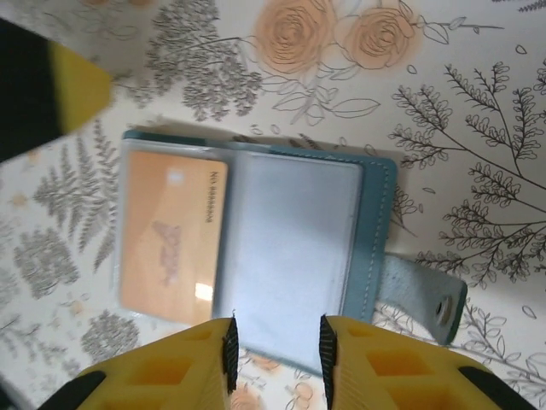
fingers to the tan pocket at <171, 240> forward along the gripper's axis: 3.1 inches
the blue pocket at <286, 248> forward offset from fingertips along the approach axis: 2.8 inches
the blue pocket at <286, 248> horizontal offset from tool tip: 0.2 inches right
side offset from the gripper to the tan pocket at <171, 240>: 2.1 inches left
